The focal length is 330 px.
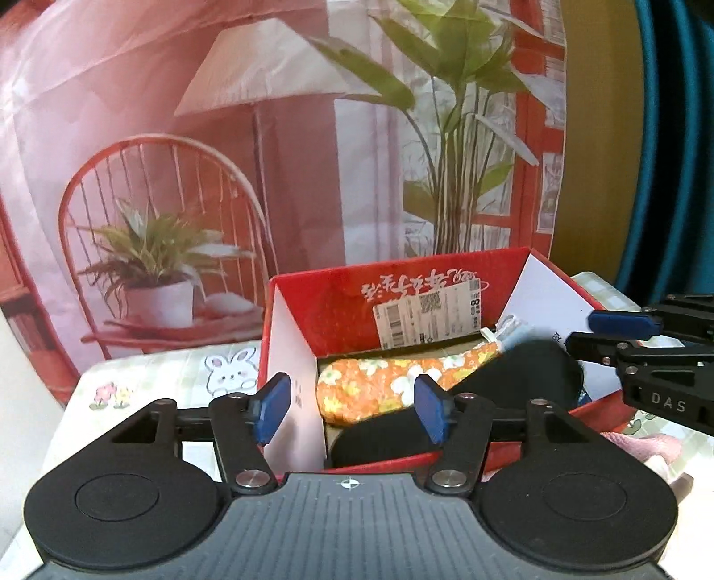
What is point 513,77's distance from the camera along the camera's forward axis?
382 millimetres

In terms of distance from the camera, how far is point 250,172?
0.436m

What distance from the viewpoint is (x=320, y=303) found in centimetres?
35.6

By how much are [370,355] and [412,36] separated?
1.435 ft

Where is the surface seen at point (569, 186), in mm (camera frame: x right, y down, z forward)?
(401, -208, 491)

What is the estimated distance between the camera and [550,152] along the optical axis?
451 mm

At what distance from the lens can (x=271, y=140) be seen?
415 millimetres

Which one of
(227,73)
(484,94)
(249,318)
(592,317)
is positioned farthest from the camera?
(249,318)

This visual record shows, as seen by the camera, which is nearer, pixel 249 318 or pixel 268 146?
pixel 268 146

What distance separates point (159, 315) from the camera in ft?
1.756

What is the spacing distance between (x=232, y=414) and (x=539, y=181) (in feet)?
1.901

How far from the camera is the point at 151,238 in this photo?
467 millimetres

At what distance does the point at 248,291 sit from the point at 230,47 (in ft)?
1.265

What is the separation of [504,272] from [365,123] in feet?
0.890

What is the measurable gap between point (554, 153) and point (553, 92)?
0.363 ft

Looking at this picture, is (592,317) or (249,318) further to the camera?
(249,318)

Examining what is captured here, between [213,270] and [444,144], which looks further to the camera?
[213,270]

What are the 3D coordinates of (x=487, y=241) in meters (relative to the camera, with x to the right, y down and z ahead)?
(0.229, -0.098, 0.523)

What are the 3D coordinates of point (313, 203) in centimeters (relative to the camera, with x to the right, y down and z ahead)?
(-5.6, -14.0, 47.3)

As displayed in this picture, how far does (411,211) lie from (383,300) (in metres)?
0.196

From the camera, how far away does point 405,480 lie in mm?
61

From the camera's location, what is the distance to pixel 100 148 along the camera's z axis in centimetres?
37.4

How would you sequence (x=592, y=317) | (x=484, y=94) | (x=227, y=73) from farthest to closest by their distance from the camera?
(x=484, y=94) → (x=227, y=73) → (x=592, y=317)
